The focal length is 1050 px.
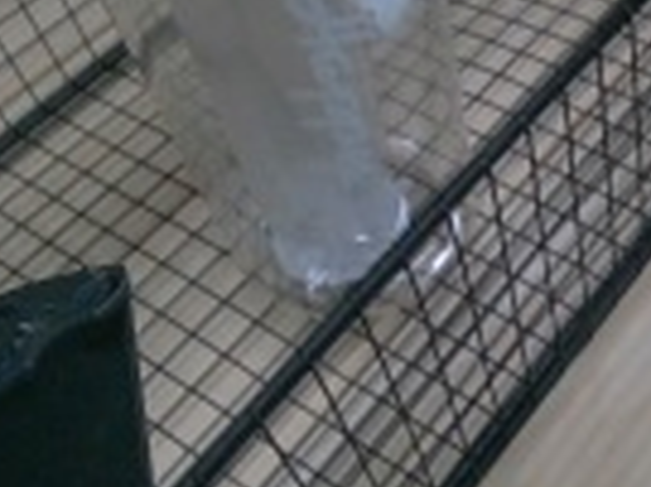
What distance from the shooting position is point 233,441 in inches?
7.04

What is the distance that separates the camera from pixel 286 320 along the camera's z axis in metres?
0.320

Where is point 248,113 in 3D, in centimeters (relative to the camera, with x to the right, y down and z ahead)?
(-1.5, -2.8, 23.4)

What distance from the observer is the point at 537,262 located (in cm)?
31.1

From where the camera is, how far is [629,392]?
27.9 cm

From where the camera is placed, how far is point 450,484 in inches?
10.70

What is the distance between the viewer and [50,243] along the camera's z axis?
36.3 centimetres

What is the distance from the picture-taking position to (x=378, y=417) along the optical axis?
0.295m

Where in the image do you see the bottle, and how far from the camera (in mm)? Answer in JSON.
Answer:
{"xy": [296, 65], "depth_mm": 221}

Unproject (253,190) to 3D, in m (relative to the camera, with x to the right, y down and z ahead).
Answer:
(-0.016, -0.013, 0.257)

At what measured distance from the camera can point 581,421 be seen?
0.278 meters
